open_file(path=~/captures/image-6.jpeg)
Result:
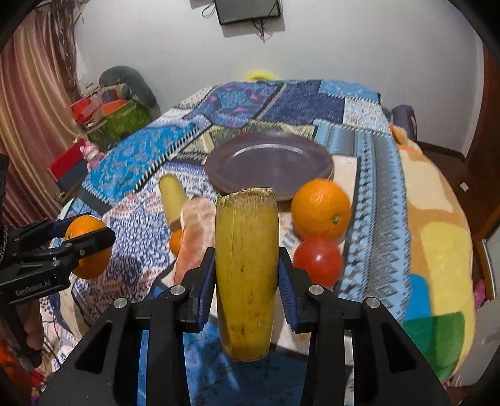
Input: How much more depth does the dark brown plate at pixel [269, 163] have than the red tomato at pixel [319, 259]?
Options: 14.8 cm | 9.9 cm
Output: 14.8 cm
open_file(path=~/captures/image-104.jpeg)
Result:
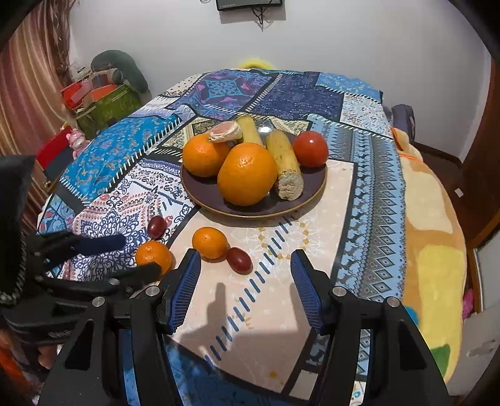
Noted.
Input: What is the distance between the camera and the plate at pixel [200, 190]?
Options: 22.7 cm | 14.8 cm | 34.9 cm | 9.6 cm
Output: 22.7 cm
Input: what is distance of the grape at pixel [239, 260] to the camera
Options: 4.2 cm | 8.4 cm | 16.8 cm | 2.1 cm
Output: 16.8 cm
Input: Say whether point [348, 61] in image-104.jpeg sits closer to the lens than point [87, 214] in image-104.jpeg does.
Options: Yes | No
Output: No
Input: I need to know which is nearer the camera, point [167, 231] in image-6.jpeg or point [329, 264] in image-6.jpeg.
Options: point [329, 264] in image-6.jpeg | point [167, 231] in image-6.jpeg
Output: point [329, 264] in image-6.jpeg
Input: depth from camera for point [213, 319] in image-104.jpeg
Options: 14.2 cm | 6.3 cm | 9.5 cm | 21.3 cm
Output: 14.2 cm
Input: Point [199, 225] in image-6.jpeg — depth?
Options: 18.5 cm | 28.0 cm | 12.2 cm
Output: 18.5 cm
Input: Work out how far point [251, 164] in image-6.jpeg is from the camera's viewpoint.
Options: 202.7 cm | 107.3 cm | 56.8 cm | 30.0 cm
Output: 30.0 cm
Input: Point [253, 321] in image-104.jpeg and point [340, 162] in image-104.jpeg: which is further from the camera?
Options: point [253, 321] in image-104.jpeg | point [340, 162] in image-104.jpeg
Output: point [340, 162] in image-104.jpeg
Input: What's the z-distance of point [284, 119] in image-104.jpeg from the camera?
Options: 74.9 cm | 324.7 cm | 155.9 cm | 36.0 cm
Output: 36.0 cm
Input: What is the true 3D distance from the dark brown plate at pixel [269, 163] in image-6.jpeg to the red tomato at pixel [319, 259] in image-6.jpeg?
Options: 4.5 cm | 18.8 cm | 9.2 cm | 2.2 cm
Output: 18.8 cm
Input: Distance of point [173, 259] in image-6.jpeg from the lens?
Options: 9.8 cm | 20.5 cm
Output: 20.5 cm
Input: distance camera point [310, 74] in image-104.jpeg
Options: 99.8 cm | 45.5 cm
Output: 45.5 cm
